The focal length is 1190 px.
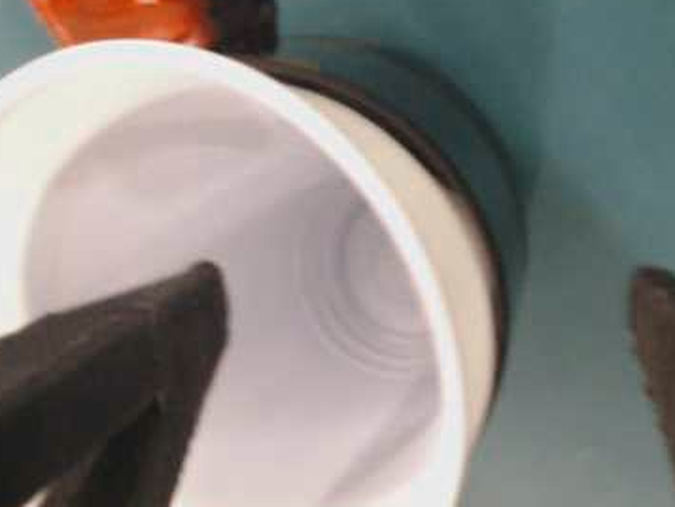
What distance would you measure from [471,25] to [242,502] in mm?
95

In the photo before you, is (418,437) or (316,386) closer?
(418,437)

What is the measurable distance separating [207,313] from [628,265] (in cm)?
11.7

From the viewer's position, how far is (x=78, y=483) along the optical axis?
0.340 ft

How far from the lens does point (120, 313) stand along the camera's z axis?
0.334ft

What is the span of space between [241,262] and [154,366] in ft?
0.30

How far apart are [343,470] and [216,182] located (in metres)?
0.05

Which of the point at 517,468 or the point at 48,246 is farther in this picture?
the point at 517,468

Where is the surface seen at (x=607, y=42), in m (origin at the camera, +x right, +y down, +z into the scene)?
(0.048, -0.038, 0.211)

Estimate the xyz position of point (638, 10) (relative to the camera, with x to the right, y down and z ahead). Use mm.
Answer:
(53, -43, 208)

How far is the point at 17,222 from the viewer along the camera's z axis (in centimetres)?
16.5

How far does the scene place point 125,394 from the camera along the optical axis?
99 millimetres

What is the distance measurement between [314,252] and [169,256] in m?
0.03

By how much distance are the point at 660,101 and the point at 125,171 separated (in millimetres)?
98

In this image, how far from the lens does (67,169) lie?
16.6cm

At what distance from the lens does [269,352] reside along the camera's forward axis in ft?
0.66

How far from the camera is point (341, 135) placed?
5.17 inches

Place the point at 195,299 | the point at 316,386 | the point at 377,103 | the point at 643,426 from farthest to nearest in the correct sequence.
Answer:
1. the point at 643,426
2. the point at 316,386
3. the point at 377,103
4. the point at 195,299

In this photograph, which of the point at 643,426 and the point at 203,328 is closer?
the point at 203,328

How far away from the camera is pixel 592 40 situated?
0.693 feet

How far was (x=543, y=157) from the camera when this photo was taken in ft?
0.71

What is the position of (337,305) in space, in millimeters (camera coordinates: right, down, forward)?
(0, 9, 212)

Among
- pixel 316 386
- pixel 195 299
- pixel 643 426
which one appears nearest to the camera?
pixel 195 299
